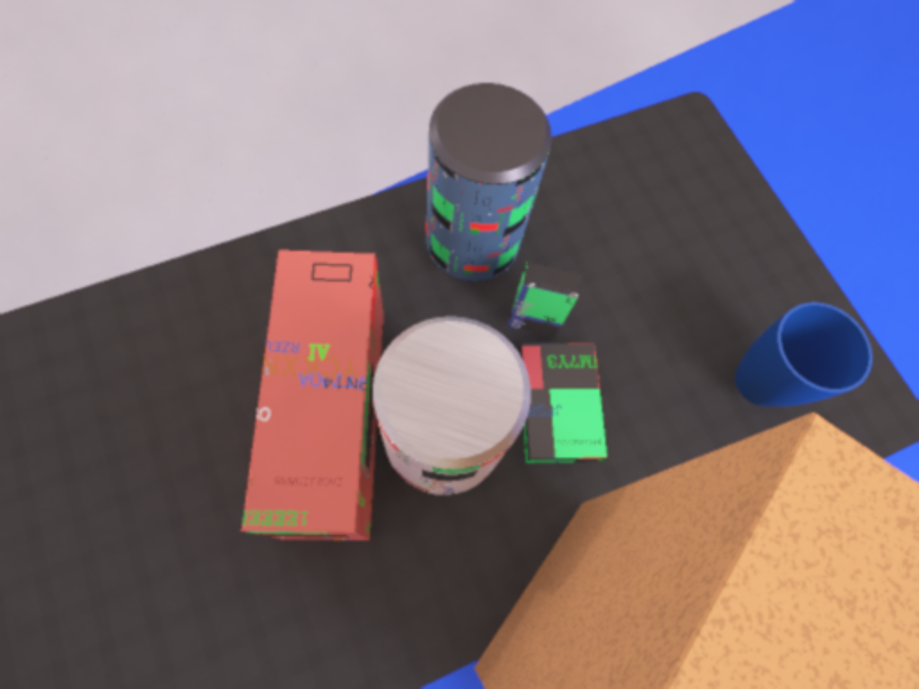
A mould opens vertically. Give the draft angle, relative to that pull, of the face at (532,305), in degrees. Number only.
0
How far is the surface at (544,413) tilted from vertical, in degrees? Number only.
90
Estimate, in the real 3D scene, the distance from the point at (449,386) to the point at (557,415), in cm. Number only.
12
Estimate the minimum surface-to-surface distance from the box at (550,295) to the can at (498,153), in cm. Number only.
2
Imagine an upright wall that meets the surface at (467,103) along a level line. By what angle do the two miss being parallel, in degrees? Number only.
90
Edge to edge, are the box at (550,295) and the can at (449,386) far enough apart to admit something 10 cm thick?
No
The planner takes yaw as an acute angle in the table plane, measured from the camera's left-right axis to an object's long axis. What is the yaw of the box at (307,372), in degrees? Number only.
89
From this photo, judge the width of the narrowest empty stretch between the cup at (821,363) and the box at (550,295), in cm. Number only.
11
